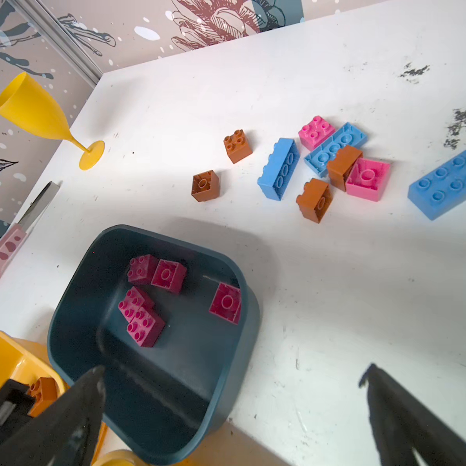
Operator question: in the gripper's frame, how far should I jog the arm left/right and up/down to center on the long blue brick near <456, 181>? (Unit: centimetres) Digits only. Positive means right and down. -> [19, -2]
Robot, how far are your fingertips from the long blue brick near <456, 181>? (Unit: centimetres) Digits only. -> 25
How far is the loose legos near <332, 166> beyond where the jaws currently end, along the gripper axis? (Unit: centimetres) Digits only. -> 21
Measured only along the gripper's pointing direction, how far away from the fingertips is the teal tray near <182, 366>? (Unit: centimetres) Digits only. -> 13
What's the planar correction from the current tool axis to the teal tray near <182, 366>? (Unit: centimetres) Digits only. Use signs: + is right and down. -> [-6, 17]
